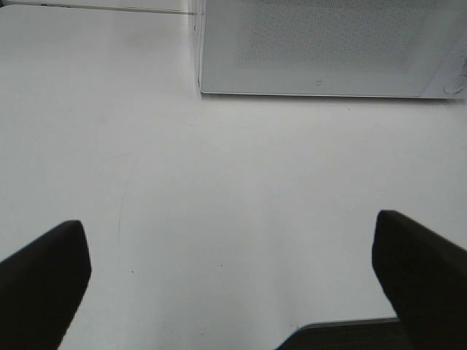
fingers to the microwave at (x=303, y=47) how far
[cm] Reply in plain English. I estimate 39.7 cm.
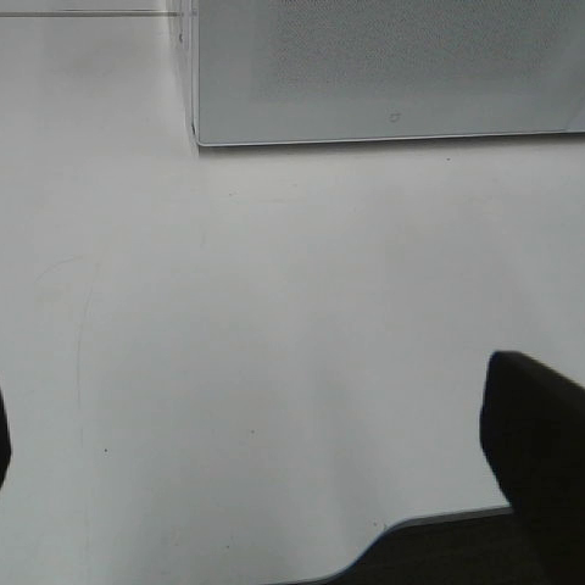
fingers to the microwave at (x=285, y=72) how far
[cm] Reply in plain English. I estimate 38.5 cm.
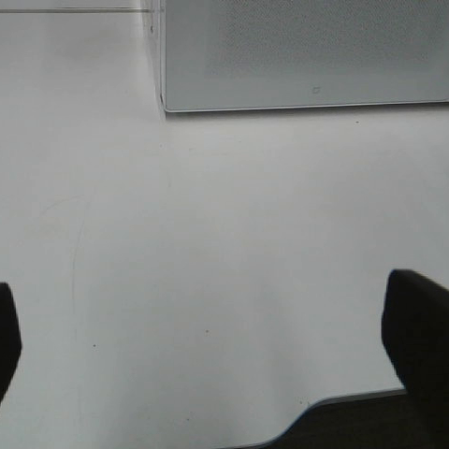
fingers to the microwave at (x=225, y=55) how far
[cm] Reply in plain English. I estimate 38.3 cm.
